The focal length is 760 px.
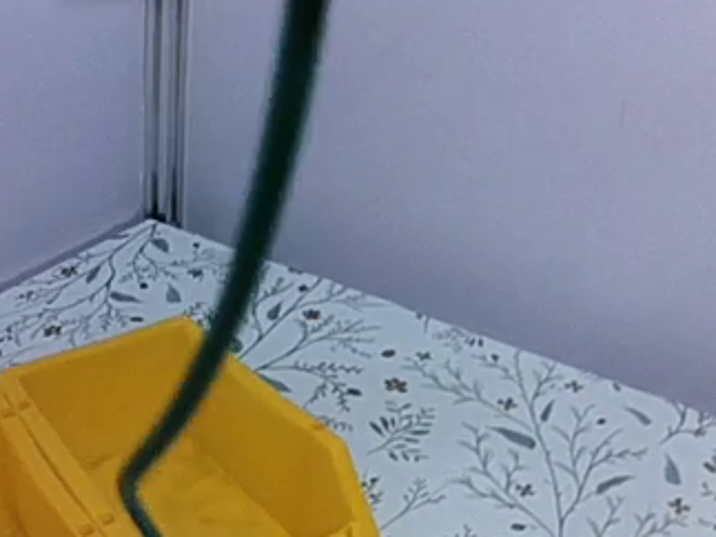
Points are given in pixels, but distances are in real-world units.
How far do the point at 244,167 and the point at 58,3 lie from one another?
0.24m

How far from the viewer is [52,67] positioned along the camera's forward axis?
0.59 meters

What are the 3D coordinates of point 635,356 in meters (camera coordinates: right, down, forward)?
(0.232, 0.073, 0.601)

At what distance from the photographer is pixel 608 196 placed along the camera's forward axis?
56.7cm

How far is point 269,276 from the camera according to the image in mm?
641

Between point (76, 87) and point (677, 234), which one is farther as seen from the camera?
point (76, 87)

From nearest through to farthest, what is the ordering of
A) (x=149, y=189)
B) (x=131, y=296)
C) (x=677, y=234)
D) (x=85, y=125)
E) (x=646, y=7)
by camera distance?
(x=646, y=7), (x=677, y=234), (x=131, y=296), (x=85, y=125), (x=149, y=189)

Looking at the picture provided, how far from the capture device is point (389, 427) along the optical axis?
0.48 metres

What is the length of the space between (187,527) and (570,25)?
17.08 inches

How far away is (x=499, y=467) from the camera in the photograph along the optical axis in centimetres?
45.4

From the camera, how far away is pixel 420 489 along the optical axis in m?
0.43

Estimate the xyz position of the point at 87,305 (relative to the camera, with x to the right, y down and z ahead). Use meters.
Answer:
(-0.212, 0.028, 0.568)

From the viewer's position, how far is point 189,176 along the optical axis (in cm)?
75.7

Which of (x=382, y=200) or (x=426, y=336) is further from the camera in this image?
(x=382, y=200)

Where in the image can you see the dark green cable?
(242,238)

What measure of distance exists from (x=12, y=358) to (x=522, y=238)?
0.41 m

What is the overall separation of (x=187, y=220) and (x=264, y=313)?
23.2 centimetres

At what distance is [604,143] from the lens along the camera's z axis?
1.816 ft
